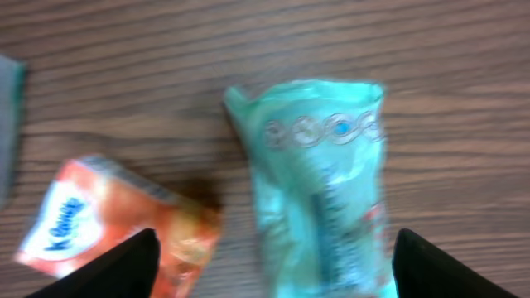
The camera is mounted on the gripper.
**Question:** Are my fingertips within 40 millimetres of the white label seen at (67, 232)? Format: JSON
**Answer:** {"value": false}

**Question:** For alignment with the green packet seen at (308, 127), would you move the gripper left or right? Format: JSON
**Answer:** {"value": "right"}

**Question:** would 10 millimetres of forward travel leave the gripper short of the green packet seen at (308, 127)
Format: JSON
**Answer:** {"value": true}

